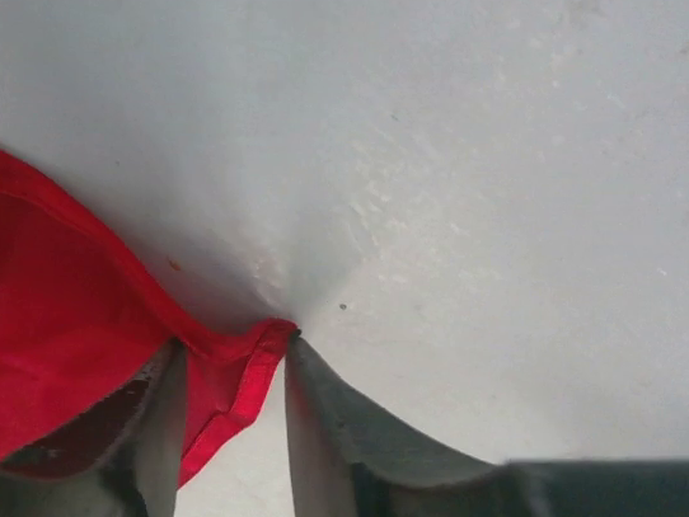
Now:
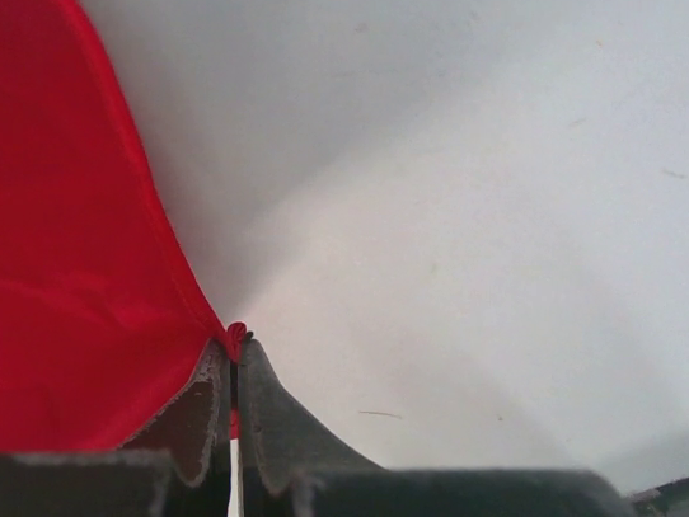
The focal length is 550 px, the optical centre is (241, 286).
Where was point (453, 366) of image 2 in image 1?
[685, 403]
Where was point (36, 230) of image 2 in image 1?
hidden
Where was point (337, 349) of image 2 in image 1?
[547, 409]
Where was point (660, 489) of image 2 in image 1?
out of view
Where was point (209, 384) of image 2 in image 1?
on the gripper
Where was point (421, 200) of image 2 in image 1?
out of view
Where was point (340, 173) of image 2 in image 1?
[599, 236]
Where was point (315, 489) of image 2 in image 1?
on the gripper
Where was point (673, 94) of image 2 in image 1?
out of view
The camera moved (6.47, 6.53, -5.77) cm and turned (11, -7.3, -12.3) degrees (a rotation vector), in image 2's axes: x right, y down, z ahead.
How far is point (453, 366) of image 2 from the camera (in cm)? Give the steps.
In image 1: (685, 403)
Lens distortion: too large to triangulate
Depth: about 19.1 cm
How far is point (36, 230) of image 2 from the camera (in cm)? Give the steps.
In image 1: hidden, so can't triangulate
Depth: about 19.9 cm
